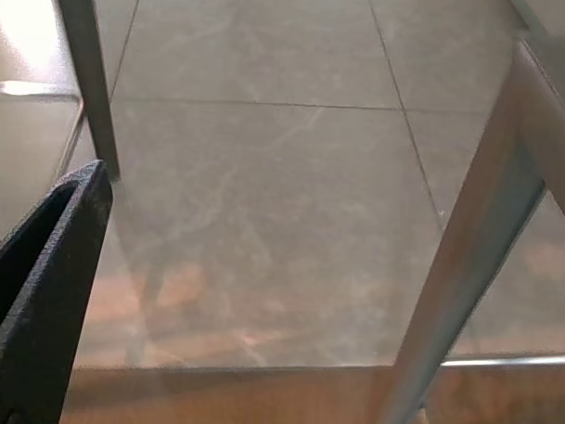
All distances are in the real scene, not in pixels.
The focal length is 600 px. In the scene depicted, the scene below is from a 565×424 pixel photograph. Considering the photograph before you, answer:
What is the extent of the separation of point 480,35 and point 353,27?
340 millimetres

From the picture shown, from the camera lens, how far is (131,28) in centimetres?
143.4

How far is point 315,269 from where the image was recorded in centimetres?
95.6

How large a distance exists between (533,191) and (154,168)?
0.806m

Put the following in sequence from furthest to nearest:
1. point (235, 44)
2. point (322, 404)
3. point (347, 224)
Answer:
point (235, 44)
point (347, 224)
point (322, 404)

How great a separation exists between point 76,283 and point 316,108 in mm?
1189

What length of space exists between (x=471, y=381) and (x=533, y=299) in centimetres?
20.1

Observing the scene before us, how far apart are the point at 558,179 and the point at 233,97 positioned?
100.9 cm

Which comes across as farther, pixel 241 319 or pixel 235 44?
pixel 235 44

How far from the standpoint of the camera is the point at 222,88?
128.3cm

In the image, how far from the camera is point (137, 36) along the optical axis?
55.49 inches

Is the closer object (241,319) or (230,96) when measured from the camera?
(241,319)

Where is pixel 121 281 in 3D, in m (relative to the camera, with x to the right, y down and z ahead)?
(-0.240, 0.104, 0.913)

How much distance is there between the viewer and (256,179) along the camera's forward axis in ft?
3.579

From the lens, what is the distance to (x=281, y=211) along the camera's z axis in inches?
41.01

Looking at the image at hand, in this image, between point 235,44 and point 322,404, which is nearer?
point 322,404

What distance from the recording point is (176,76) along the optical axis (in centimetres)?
130.4

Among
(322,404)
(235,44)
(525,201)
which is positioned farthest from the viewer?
(235,44)

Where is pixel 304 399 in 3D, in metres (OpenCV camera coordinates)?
(0.031, 0.248, 0.800)

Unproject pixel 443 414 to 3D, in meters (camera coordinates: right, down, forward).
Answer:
(0.216, 0.270, 0.797)

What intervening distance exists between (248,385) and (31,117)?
704 millimetres

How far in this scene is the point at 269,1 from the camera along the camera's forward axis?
1585mm

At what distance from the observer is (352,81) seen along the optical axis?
1347 mm
